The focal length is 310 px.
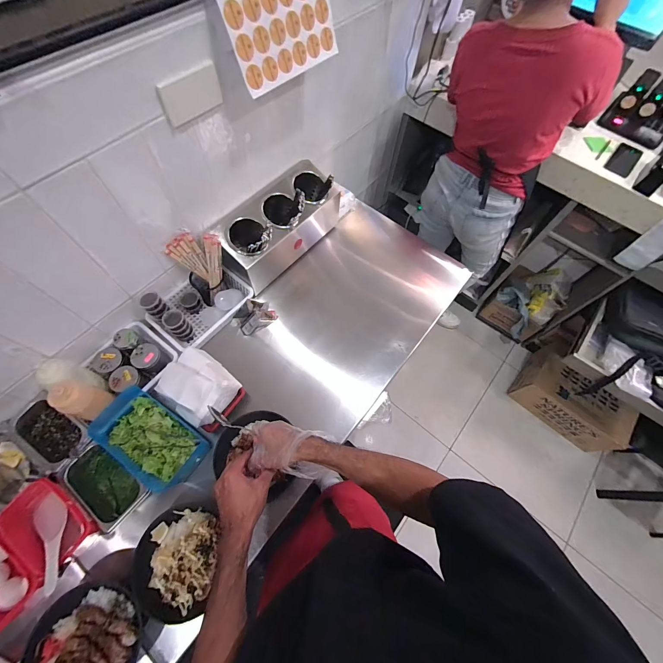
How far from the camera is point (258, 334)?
0.870m

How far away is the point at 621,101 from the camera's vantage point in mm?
1055

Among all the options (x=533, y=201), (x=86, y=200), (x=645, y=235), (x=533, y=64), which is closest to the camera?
(x=86, y=200)

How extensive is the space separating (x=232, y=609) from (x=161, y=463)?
1.115 ft

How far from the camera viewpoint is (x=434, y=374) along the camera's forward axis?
1608mm

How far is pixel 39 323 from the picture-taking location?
61.8 cm

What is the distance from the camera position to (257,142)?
2.447 feet

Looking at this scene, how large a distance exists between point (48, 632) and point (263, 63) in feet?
3.606

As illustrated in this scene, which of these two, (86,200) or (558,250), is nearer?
(86,200)

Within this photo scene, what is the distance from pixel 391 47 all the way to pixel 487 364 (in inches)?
55.34

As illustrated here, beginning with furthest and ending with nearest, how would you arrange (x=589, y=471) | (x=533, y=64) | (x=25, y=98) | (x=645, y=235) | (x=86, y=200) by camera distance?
(x=589, y=471) → (x=645, y=235) → (x=533, y=64) → (x=86, y=200) → (x=25, y=98)

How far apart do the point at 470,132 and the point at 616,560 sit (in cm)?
197.2

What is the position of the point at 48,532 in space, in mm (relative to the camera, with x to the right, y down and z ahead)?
(-547, 389, 593)

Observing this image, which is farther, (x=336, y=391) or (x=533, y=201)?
(x=533, y=201)

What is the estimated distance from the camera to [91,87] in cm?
45.3

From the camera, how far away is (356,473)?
49.1cm

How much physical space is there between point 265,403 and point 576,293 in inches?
65.25

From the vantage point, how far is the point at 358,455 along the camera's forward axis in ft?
1.645

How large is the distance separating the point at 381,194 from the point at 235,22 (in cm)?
118.6

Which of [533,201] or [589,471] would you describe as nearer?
[533,201]

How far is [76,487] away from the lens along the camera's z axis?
0.641 meters

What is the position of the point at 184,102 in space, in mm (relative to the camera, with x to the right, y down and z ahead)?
(-272, -423, 568)

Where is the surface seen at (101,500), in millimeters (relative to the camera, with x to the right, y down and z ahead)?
(-491, 362, 655)
